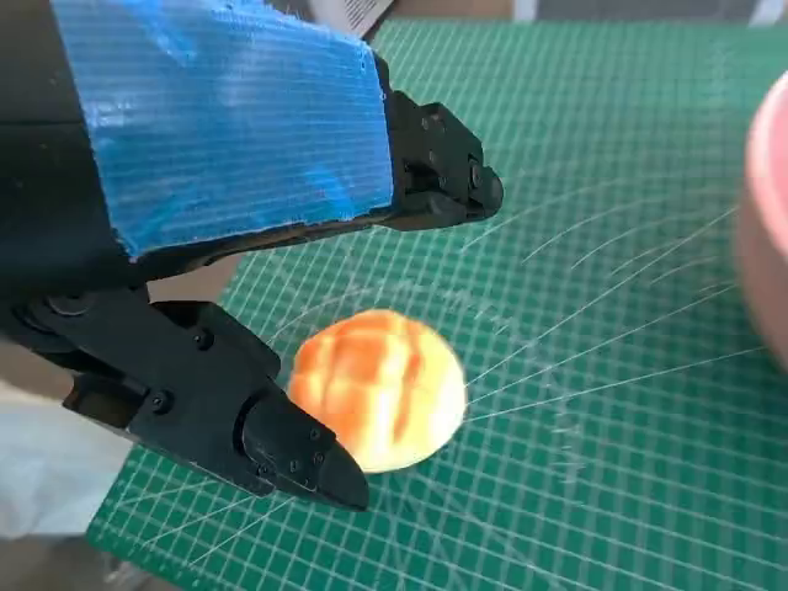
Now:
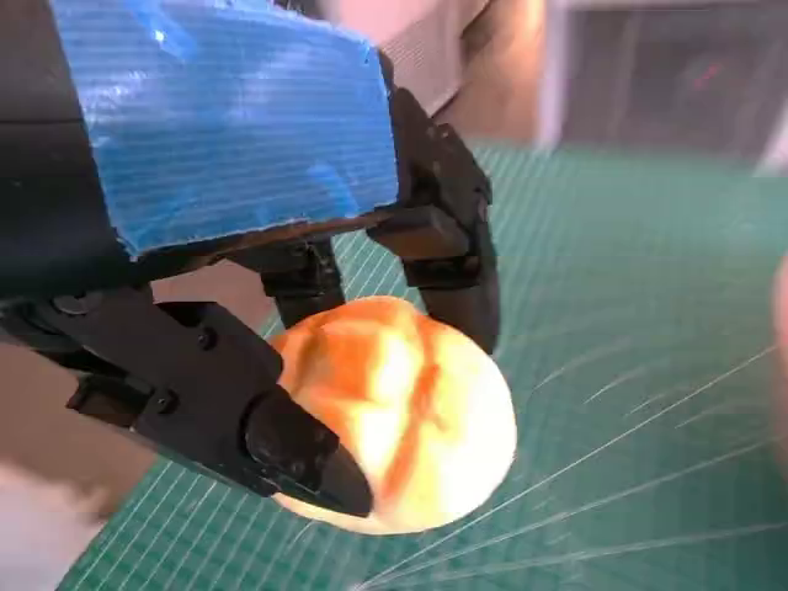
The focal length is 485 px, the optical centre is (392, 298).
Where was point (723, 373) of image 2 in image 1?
[689, 236]
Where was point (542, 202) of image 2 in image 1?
[519, 87]
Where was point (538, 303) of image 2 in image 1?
[520, 188]
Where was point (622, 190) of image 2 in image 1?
[598, 67]
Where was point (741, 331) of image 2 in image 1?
[707, 196]
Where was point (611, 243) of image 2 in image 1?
[587, 123]
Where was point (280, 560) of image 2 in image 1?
hidden
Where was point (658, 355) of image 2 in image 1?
[631, 225]
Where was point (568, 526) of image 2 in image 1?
[553, 378]
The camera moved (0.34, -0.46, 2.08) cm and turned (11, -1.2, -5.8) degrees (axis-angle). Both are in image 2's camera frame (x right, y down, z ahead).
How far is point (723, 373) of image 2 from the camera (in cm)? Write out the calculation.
Match in image 1: (689, 236)
Lens distortion: small
With the camera's turn undone = (689, 236) rotated by (-11, 1.2, 5.8) degrees = (703, 360)
Shift in x = 703 - 723 = -20 px
Pixels from centre = 703 - 392 = 311 px
Depth = (focal length · move right - pixels from centre · move ahead) / shift = (485 · 0.34 - 311 · 2.08) / (-20) = (164.9 - 646.88) / (-20) = -481.98 / (-20) = 24.1 cm
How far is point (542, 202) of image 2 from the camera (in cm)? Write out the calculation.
Match in image 1: (519, 87)
Lens distortion: small
With the camera's turn undone = (519, 87) rotated by (-11, 1.2, 5.8) degrees = (537, 203)
Shift in x = 537 - 542 = -5 px, too small to triangulate
Depth ≈ 34.6 cm
